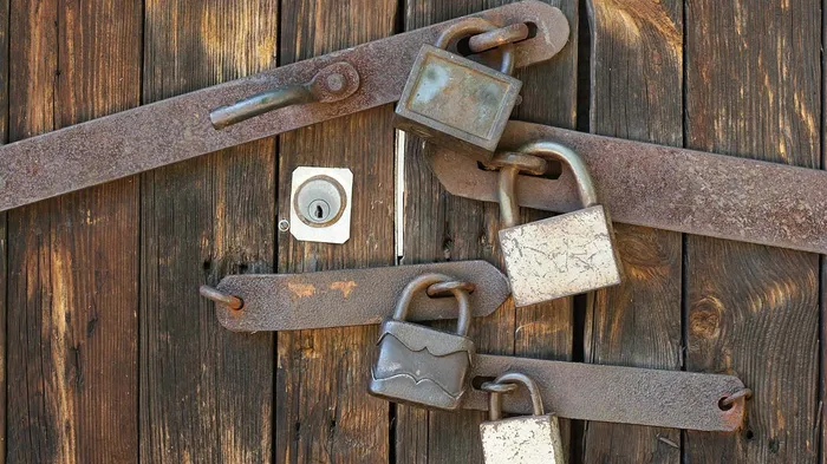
Q1. What depth does the camera see the padlock @ column 555, row 236 at?
A1. From the lens, the padlock @ column 555, row 236 is about 33.5 inches away.

Q2. Please tell me the depth of the surface at column 415, row 19 as seen from the camera.
A2. Along the camera's viewing axis, the surface at column 415, row 19 is 35.8 inches out.

Q3. distance camera the metal ring @ column 497, row 38
A3. Looking through the camera, the metal ring @ column 497, row 38 is about 33.7 inches away.

Q4. I'd like the distance from the camera to the metal hasp @ column 349, row 296.
A4. Seen from the camera, the metal hasp @ column 349, row 296 lies at a depth of 35.4 inches.

Q5. In this photo, does the surface at column 407, row 154 lie less than 27 inches from the point the shot was taken from? Reply YES or NO.
A5. NO

Q6. need distance the metal hasp @ column 349, row 296 to the padlock @ column 555, row 236
A6. Taking depth into account, the metal hasp @ column 349, row 296 and the padlock @ column 555, row 236 are 5.8 inches apart.

Q7. Give me the range from the camera to the surface at column 103, row 130.
A7. In this image, the depth of the surface at column 103, row 130 is roughly 36.0 inches.

